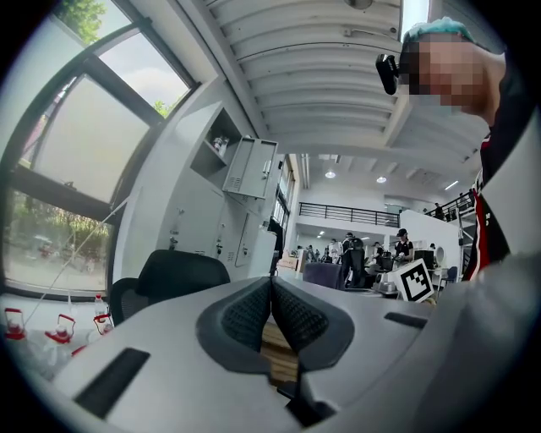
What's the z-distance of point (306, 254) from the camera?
494.5 cm
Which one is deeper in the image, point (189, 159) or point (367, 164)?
point (367, 164)
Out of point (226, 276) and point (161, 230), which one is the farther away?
point (226, 276)
